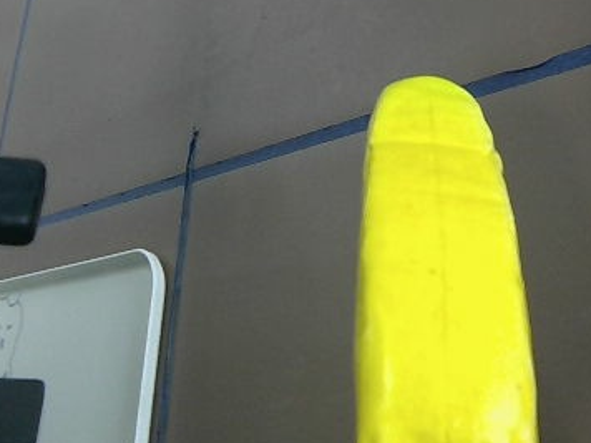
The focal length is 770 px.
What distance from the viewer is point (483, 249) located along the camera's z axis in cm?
12.6

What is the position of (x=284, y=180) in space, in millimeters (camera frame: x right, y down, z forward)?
(-7, -28, 509)

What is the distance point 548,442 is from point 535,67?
0.18 m

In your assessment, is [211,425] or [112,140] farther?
[112,140]

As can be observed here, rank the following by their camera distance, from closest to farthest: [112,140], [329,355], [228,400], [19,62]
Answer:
1. [329,355]
2. [228,400]
3. [112,140]
4. [19,62]

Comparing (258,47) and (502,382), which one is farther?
(258,47)

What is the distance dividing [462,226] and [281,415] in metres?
0.36

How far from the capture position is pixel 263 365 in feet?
1.61

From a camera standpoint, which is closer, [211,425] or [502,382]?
[502,382]

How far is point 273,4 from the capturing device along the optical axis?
562 mm

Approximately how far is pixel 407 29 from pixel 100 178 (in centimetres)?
36.7

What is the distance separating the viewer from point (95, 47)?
2.575ft

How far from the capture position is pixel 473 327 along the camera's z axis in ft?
0.39

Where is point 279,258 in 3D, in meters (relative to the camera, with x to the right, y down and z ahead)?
(-0.010, 0.023, 0.498)

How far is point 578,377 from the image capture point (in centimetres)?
32.8

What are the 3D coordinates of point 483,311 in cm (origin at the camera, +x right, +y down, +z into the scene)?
(2.9, 1.4, 11.9)

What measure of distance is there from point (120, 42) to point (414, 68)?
1.295ft

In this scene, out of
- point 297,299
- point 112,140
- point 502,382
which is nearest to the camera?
point 502,382

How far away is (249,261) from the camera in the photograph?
1.704 ft

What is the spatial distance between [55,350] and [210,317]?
0.736 ft

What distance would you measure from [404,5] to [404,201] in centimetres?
35.3

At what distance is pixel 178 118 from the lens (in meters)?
0.63

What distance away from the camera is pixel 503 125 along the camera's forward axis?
382mm
